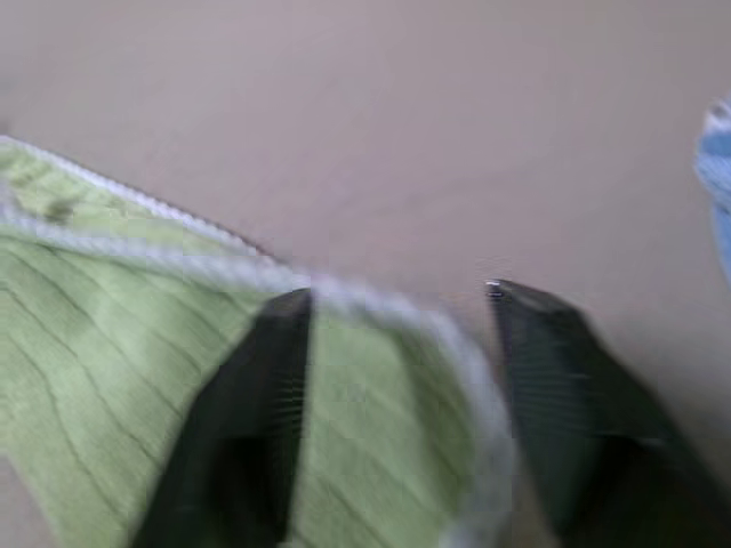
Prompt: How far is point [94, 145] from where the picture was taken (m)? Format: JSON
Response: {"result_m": 0.277}

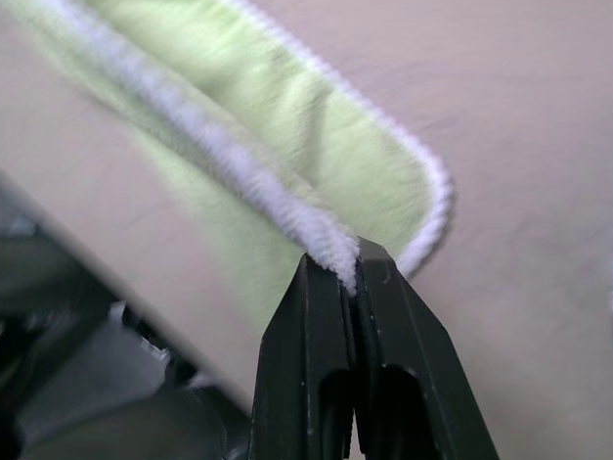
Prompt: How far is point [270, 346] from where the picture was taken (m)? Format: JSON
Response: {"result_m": 0.065}

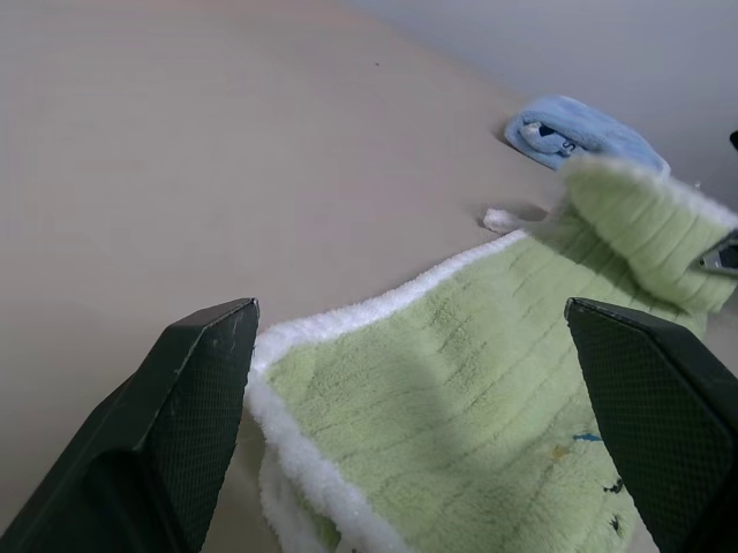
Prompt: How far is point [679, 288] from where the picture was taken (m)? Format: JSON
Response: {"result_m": 0.260}

